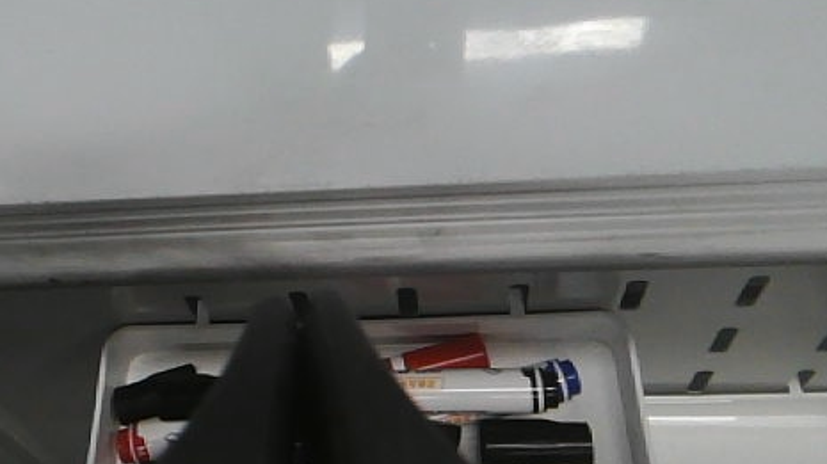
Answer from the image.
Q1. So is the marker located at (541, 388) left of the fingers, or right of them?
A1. Right.

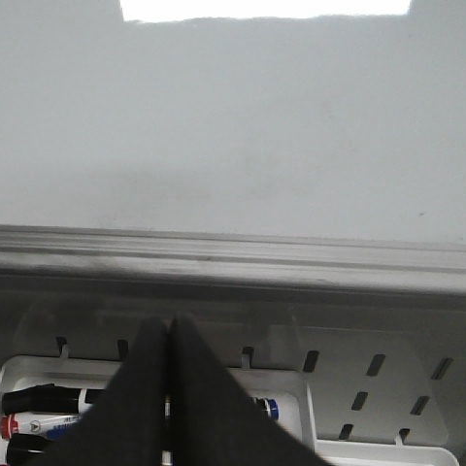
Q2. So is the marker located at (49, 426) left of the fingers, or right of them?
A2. Left.

